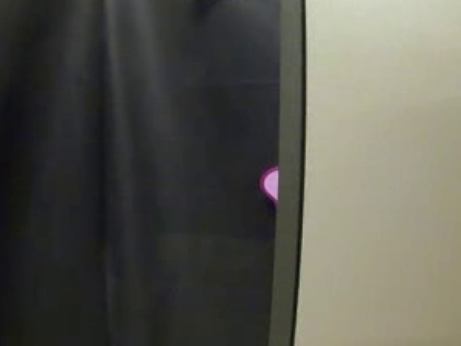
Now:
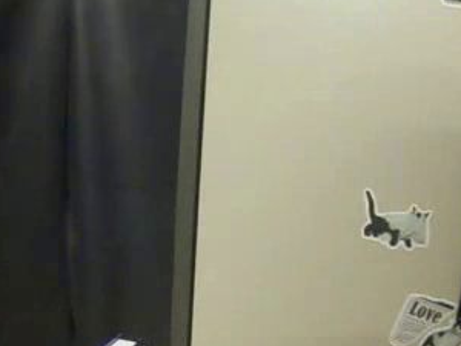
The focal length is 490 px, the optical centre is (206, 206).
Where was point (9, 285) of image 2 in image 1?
[47, 331]
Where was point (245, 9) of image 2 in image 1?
[345, 30]
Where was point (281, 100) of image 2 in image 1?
[395, 137]
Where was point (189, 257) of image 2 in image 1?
[289, 317]
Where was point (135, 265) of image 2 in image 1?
[181, 306]
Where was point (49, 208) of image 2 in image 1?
[87, 247]
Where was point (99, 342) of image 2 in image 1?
out of view
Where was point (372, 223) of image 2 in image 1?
out of view
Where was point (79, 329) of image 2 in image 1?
out of view
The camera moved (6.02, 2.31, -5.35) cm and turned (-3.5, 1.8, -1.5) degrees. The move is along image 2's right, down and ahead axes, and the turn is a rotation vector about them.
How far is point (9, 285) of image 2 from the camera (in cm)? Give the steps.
Match in image 1: (47, 331)
Lens distortion: too large to triangulate
Depth: about 83.7 cm
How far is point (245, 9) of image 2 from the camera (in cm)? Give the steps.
Match in image 1: (345, 30)
Lens distortion: too large to triangulate
Depth: about 35.7 cm
